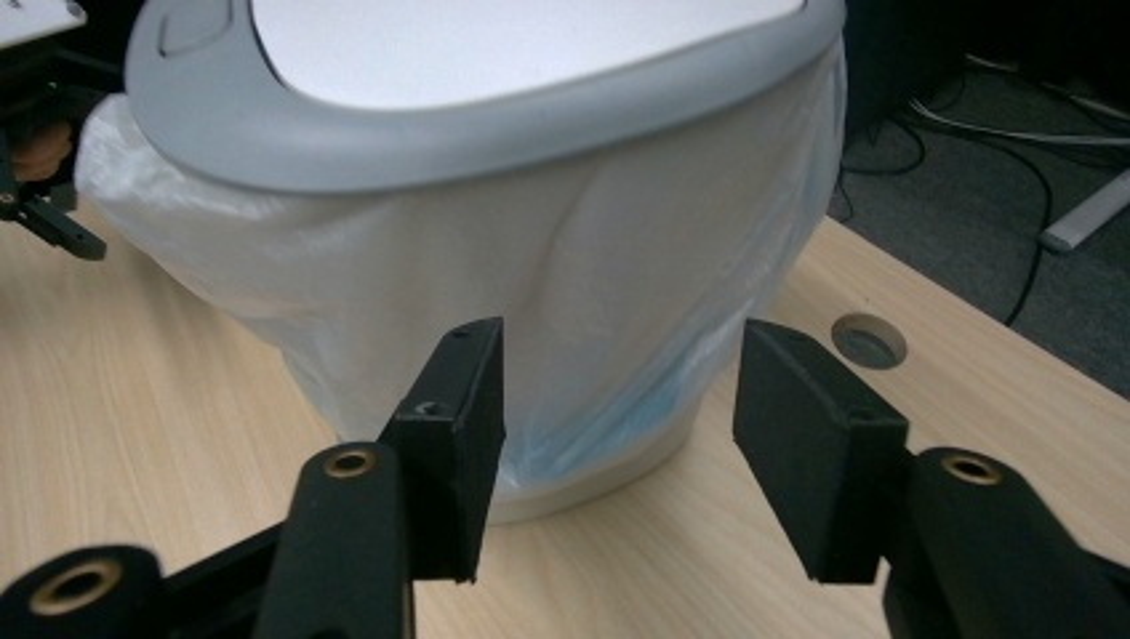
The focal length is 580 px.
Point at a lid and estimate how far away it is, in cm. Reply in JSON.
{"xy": [331, 97], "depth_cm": 13.5}
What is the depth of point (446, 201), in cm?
13.6
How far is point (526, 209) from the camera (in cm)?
14.5
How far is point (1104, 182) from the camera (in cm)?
159.3
